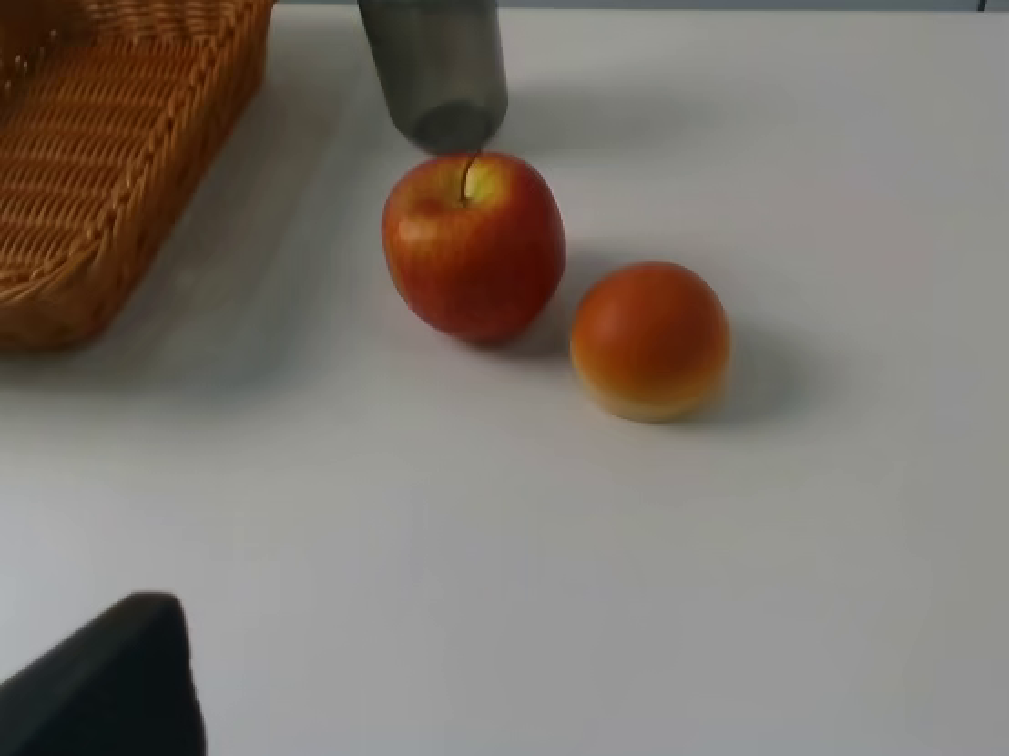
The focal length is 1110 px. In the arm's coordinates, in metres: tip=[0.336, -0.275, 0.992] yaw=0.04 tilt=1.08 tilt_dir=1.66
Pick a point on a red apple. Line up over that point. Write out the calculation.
Red apple: pixel (472, 245)
Going straight down, the gripper lands: below the picture
Error right in the picture ~ -0.058 m
Error up in the picture ~ 0.265 m
Picture right, in the arm's axes = (cos(yaw), sin(yaw)) = (cos(0.04), sin(0.04)) = (0.999, 0.040)
Picture up, in the arm's axes = (-sin(yaw), cos(yaw)) = (-0.040, 0.999)
Move = error right * picture right + error up * picture up = -0.058 * (0.999, 0.040) + 0.265 * (-0.040, 0.999) = (-0.069, 0.262) m
Target = tip + move = (0.336, -0.275) + (-0.069, 0.262) = (0.267, -0.013) m
Length of the move = sqrt((-0.069)**2 + 0.262**2) = 0.271 m
Already lined up (within 0.02 m)? 0.271 >= 0.02, so no
